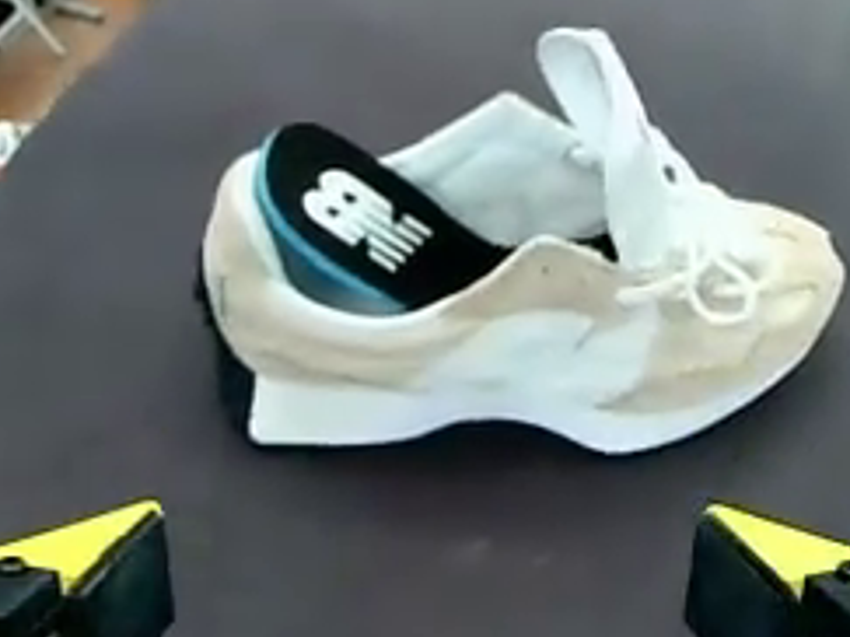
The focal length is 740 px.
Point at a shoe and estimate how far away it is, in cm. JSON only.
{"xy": [536, 267], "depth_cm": 23.9}
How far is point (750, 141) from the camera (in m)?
0.443
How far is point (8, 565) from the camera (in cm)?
7.2
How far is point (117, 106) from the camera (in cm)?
45.3
